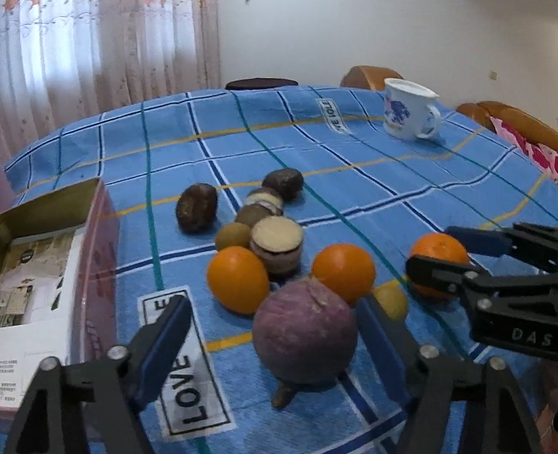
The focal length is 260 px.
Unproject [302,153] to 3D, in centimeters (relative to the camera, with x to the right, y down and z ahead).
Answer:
(3.0, -9.5, 33.0)

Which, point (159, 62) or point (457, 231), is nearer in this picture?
point (457, 231)

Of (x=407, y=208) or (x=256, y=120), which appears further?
(x=256, y=120)

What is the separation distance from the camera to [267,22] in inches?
75.23

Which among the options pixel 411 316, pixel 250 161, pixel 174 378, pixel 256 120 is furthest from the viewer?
pixel 256 120

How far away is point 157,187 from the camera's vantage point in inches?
10.29

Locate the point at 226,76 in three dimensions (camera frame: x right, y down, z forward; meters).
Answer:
(-0.505, -1.478, 2.248)

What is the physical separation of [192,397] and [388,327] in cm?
9.9

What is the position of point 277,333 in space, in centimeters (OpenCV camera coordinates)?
(-0.1, 4.1, 9.7)

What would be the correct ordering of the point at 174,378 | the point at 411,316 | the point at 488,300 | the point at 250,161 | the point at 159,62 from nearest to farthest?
the point at 488,300, the point at 174,378, the point at 411,316, the point at 250,161, the point at 159,62

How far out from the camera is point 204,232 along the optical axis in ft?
0.678

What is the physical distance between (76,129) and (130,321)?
14.70 inches

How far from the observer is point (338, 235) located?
207mm

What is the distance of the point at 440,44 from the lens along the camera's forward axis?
1.773 metres

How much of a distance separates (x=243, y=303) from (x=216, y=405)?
58 mm

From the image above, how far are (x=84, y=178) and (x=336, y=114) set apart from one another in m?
0.422

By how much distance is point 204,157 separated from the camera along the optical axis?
320mm

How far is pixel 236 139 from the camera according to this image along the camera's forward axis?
14.28 inches

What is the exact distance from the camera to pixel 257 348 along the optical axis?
0.105 metres

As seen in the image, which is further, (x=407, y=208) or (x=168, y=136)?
(x=168, y=136)

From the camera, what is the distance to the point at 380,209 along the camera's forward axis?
0.773 ft

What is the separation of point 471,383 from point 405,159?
336mm

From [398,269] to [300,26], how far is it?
257.3 centimetres
